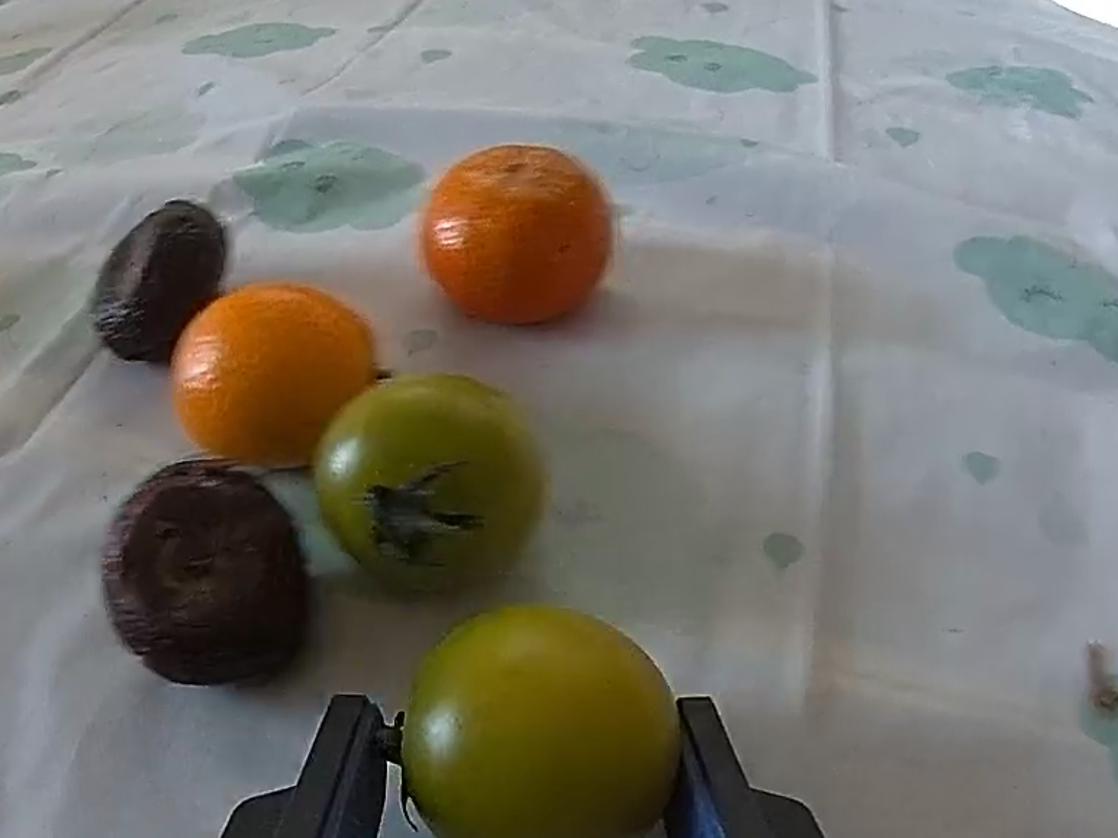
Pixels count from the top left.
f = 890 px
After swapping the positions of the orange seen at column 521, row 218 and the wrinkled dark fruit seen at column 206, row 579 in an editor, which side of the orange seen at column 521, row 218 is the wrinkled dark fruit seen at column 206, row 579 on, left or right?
right
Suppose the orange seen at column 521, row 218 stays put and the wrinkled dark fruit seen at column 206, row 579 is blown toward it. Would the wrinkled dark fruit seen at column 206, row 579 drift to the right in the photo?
yes
